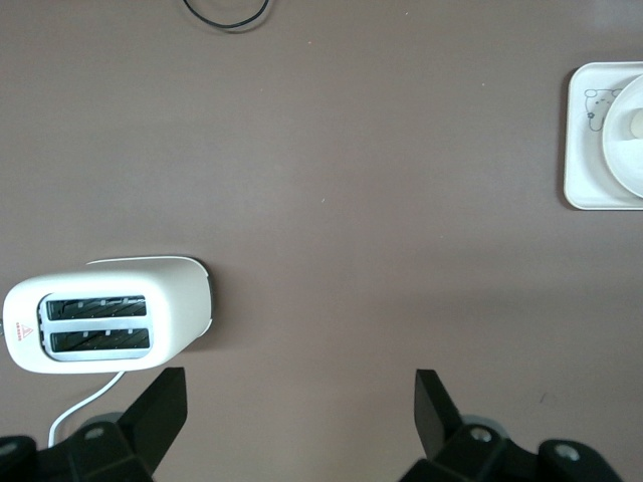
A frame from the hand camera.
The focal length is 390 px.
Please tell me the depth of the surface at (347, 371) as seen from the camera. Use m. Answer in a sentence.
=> The surface at (347, 371) appears at a camera distance of 0.636 metres.
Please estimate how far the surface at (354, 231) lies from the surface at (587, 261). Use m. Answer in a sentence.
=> distance from the surface at (354, 231) to the surface at (587, 261) is roughly 0.374 metres
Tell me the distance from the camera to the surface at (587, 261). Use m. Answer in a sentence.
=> From the lens, the surface at (587, 261) is about 0.614 metres away.
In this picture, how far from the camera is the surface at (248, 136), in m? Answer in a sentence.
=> The surface at (248, 136) appears at a camera distance of 0.617 metres.
